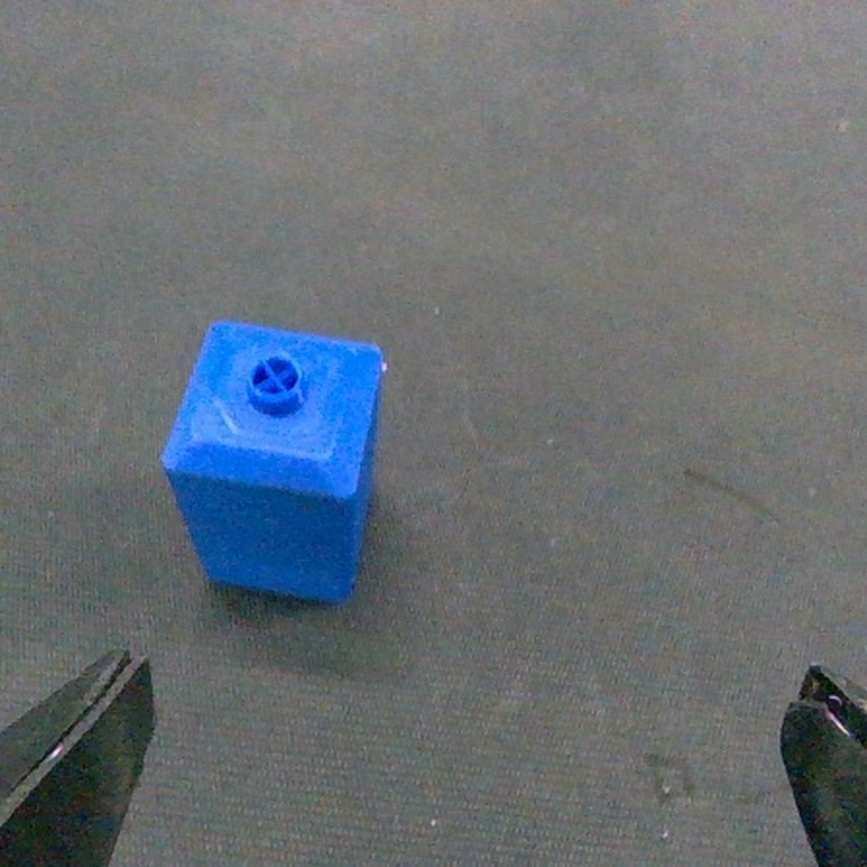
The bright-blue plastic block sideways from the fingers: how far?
left: 40mm

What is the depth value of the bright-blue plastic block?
about 177mm

